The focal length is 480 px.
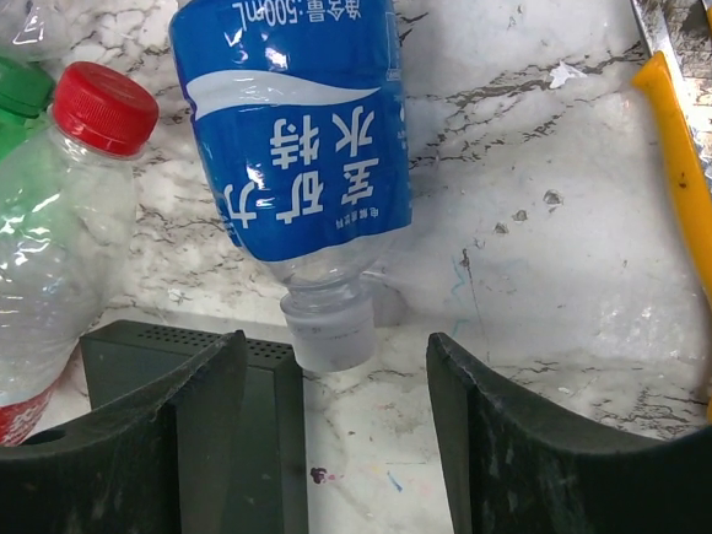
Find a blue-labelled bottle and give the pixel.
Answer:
[295,130]

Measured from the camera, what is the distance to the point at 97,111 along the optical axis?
15.6 centimetres

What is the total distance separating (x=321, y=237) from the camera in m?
0.133

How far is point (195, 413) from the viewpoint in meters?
0.099

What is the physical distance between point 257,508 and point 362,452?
2.01 inches

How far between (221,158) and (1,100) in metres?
0.134

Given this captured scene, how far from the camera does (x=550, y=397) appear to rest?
173 millimetres

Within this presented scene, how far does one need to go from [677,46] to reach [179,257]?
19.3 cm

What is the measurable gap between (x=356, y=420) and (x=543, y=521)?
0.149 metres

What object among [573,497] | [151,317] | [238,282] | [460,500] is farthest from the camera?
[151,317]

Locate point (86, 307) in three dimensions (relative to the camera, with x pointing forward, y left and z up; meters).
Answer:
(0.205, 0.117, -0.018)

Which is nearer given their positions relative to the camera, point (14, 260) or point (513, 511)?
point (513, 511)

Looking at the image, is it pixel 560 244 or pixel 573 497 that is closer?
pixel 573 497

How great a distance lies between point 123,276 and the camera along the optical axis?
228 mm

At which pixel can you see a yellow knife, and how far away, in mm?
(694, 228), 135 mm

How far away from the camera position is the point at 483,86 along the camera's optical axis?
15.8 centimetres

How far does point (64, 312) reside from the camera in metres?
0.195

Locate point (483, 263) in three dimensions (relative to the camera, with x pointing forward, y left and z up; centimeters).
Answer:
(17.0, -4.5, 0.1)

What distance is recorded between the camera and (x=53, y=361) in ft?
0.667
